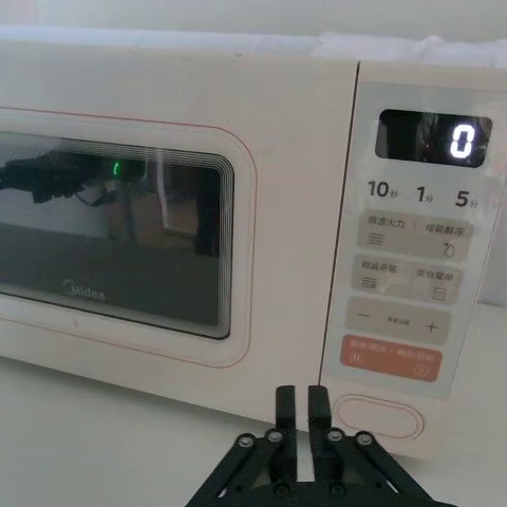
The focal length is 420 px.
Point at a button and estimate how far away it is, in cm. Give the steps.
Position in the image: (409, 322)
Edges: (346, 312), (448, 329)
Size in pixels = √((448 - 346)² + (329 - 312)²) = 103 px
Actual size ≈ 5.8 cm
Depth = focal length · actual size / size in pixels = 420 · 5.8 / 103 = 23.7 cm
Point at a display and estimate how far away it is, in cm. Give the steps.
Position in the image: (434, 137)
Edges: (377, 132), (487, 143)
Size in pixels = √((487 - 377)² + (143 - 132)²) = 111 px
Actual size ≈ 5.2 cm
Depth = focal length · actual size / size in pixels = 420 · 5.2 / 111 = 19.7 cm
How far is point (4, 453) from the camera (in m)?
0.271
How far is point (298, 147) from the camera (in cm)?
22.0
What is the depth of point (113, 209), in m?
0.263
